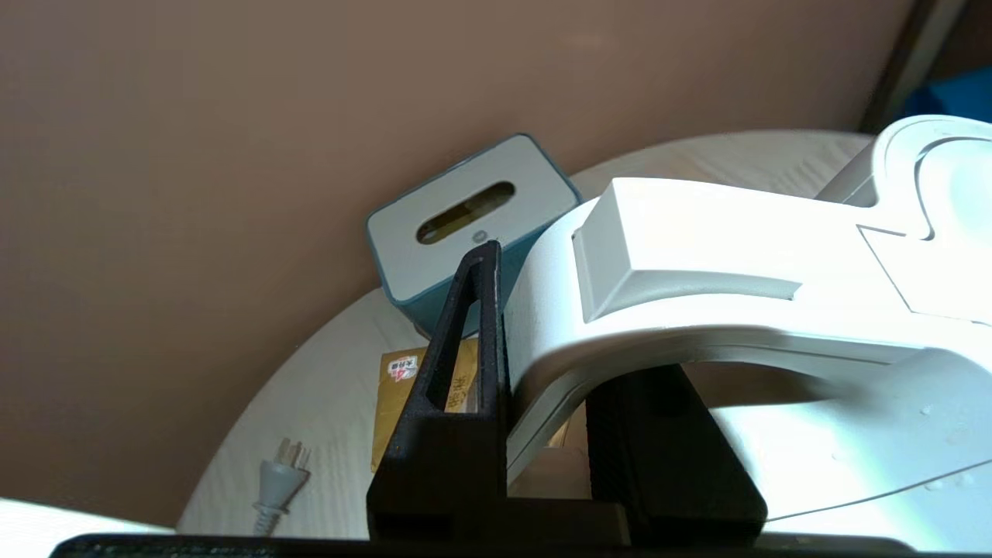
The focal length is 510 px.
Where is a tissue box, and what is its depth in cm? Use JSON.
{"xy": [504, 192], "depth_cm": 43.2}
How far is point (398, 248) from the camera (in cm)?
42.2
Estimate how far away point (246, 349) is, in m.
0.506
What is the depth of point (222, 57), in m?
0.321
